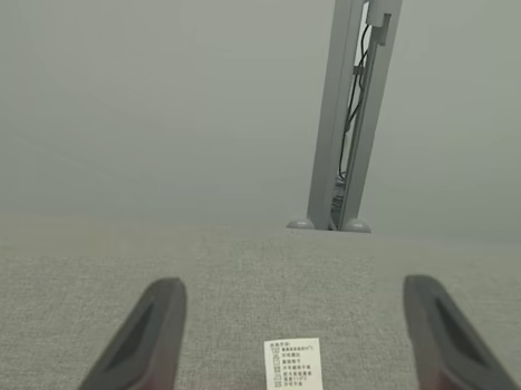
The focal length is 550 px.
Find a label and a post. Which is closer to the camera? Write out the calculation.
Label: pixel (295, 371), depth ~ 24.1 cm
Post: pixel (359, 51), depth ~ 63.6 cm
Comparison: 24.1 < 63.6
Closer to the camera: label
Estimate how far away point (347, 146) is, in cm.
69.4
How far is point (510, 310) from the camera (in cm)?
34.0
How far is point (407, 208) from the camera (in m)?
0.74
